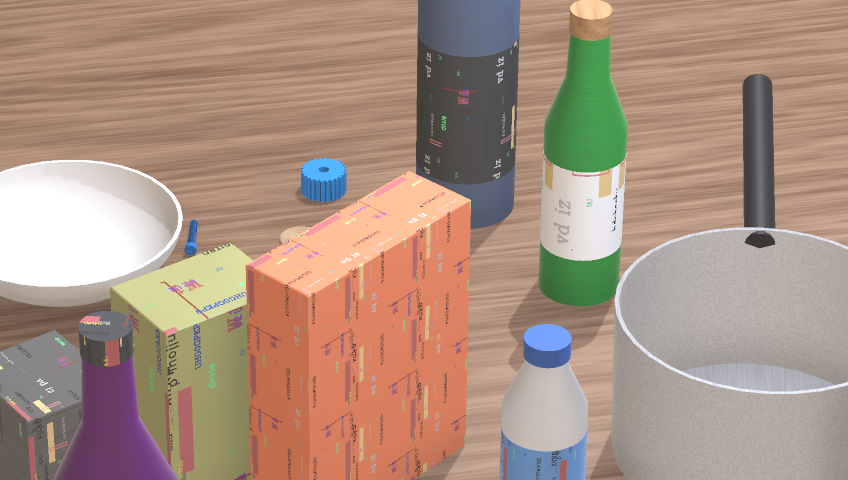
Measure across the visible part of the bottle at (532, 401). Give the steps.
Real span ≈ 5.4 cm
Edge pixels: (502, 401), (587, 403)
Apparent span = √((587 - 502)² + (403 - 401)²) = 85 px
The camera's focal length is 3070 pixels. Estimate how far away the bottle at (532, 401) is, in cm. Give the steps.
Distance = focal length · real span / apparent span = 3070 · 5.4 / 85 = 195.0 cm
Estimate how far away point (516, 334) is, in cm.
222.4
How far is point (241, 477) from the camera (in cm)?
205.1
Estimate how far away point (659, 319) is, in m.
2.143
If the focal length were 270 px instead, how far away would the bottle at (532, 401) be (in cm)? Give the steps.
Distance = focal length · real span / apparent span = 270 · 5.4 / 85 = 17.2 cm
